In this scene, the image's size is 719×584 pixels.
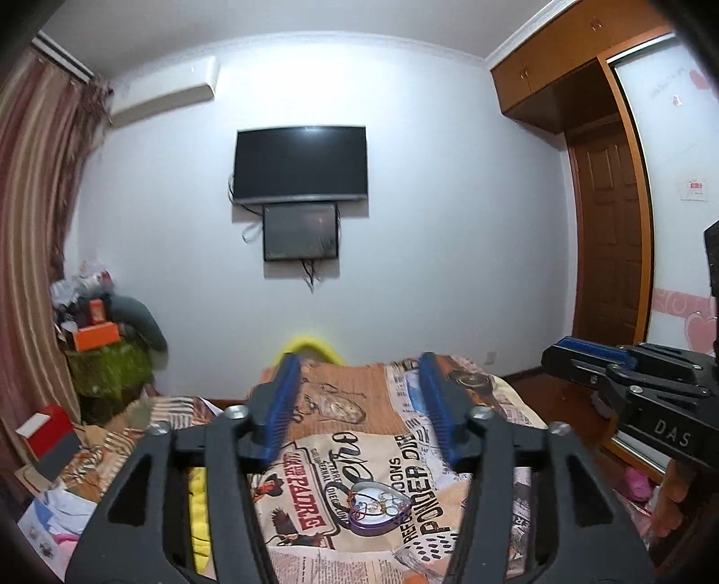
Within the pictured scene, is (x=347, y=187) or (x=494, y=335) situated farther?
(x=494, y=335)

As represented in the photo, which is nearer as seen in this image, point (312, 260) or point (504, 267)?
point (312, 260)

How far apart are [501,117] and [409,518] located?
2295 mm

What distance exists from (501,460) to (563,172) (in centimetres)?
259.3

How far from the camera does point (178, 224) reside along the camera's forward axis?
52.24 inches

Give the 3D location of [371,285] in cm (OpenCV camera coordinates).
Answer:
(6.2, -2.7, 155.9)

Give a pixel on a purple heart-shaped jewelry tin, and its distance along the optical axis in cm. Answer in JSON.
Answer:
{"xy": [376, 507], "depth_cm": 32.7}

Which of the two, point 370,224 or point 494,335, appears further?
point 494,335

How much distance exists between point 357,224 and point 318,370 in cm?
89.7

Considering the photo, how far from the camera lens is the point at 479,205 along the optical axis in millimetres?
1617

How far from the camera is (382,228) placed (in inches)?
60.33

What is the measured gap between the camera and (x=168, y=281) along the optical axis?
53.05 inches

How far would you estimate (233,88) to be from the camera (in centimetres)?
126.6

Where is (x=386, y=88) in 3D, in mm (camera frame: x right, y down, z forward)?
(169, -1293, 1423)

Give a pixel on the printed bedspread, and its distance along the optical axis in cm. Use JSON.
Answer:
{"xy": [359, 404], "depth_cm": 75.7}

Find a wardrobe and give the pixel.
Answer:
(681, 247)

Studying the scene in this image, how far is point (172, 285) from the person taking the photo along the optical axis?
1356 mm

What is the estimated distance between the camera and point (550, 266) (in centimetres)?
178.3

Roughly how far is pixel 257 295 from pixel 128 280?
91.4cm

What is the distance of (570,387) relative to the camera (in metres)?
1.571

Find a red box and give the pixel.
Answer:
(45, 431)

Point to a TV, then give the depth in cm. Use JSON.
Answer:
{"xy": [300, 164], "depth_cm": 134.6}
